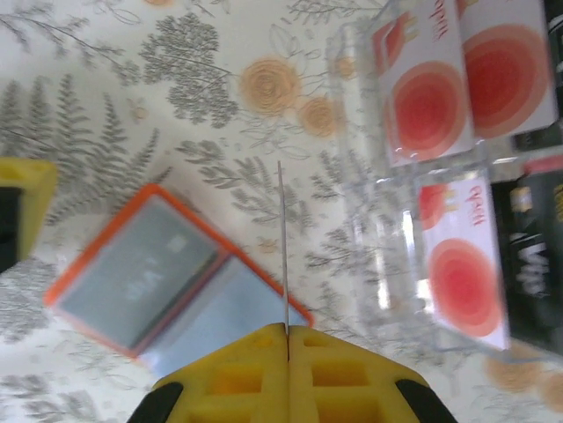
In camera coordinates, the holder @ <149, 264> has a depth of 220 millimeters.
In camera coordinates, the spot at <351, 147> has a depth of 241 millimeters.
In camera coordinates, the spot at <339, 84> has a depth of 241 millimeters.
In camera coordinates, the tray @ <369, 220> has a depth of 241 millimeters.
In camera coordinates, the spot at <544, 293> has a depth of 163 millimeters.
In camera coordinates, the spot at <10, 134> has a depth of 236 millimeters.
